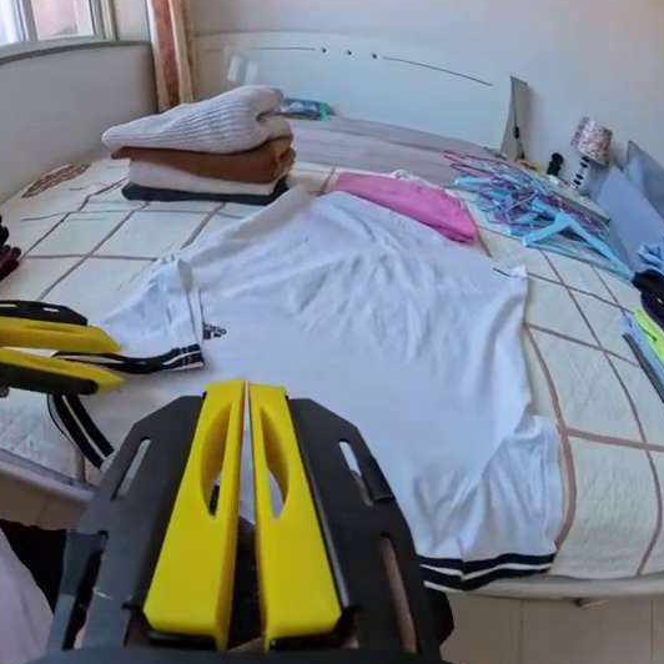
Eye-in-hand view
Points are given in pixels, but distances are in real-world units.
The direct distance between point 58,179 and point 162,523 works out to 146 centimeters.
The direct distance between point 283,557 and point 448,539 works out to 33 centimeters.
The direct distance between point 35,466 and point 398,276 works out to 63 centimeters.
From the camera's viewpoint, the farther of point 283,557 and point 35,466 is point 35,466.
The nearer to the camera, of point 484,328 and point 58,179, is point 484,328.
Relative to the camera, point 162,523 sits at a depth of 6 centimeters.
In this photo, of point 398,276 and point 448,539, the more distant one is point 398,276.
